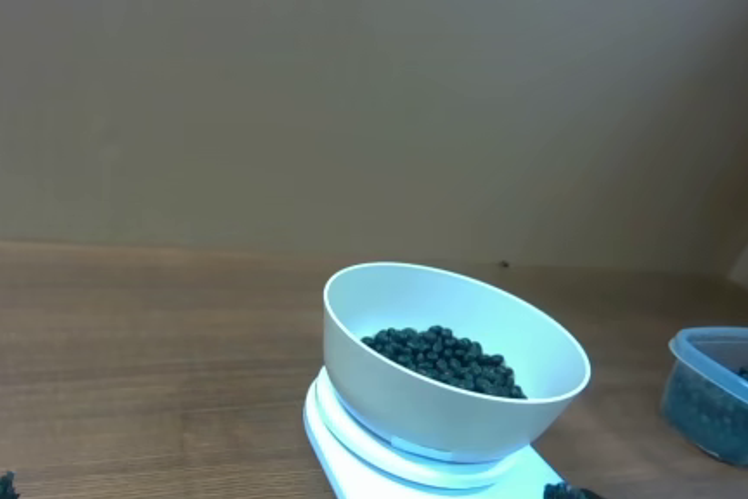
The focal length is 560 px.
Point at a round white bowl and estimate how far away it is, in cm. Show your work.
Position in the image: (445, 423)
Edges: (325, 327), (564, 407)
Span in pixels = sqrt((564 - 325)^2 + (407 - 327)^2) = 252 px
True span: about 13.5 cm
Distance = focal length * true span / span in pixels = 560 * 13.5 / 252 = 30.0 cm
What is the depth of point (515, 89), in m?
0.651
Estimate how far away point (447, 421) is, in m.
0.293
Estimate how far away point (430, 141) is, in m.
0.654
